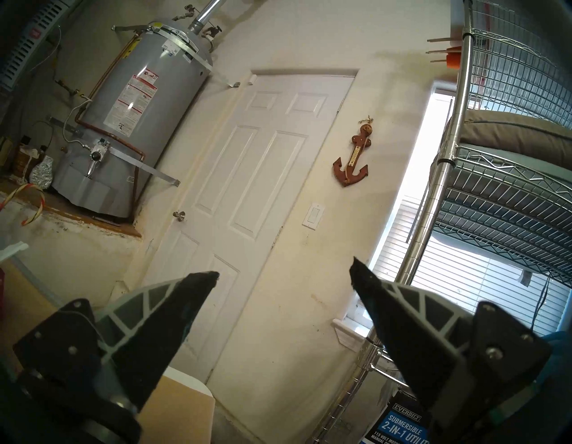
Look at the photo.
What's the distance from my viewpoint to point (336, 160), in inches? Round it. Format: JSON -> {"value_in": 40}
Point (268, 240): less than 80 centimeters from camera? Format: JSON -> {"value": false}
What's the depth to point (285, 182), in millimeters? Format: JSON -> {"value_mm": 1142}
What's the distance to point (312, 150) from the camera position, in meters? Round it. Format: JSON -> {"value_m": 1.12}
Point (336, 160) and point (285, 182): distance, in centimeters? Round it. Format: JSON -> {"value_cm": 29}
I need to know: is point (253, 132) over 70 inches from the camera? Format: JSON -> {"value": false}
